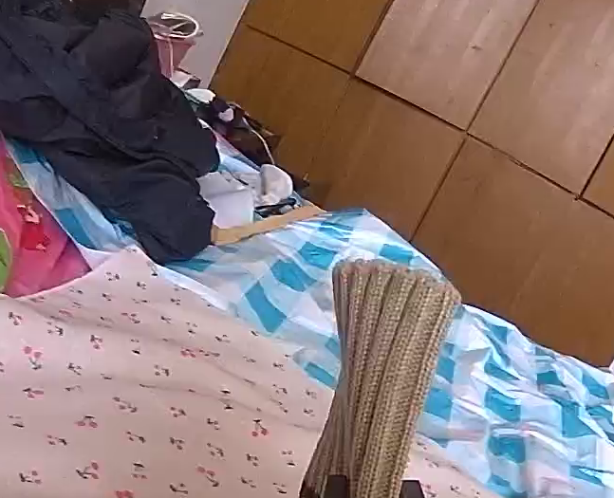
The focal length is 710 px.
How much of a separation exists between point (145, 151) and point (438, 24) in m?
1.630

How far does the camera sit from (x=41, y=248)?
24.49 inches

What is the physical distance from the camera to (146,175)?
753 mm

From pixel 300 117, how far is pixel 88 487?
2.005m

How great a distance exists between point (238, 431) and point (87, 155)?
0.335 m

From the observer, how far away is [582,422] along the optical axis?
0.825 m

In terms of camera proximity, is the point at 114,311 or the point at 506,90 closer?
the point at 114,311

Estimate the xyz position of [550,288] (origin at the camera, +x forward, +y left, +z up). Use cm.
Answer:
(225.4, -80.7, -12.3)

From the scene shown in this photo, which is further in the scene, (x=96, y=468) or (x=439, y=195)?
(x=439, y=195)

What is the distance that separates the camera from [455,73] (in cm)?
217.8

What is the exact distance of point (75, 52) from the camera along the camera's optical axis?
2.459 ft

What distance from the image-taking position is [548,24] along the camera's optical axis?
208.3cm

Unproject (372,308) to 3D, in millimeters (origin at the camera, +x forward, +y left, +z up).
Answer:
(129, -12, -11)

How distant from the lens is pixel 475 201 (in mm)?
2243

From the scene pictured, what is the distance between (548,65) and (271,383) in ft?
5.989

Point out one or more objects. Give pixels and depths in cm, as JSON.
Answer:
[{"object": "blue checked sheet", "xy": [554, 411], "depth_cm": 85.3}]

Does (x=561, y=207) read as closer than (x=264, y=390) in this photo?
No

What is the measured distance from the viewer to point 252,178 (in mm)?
1207
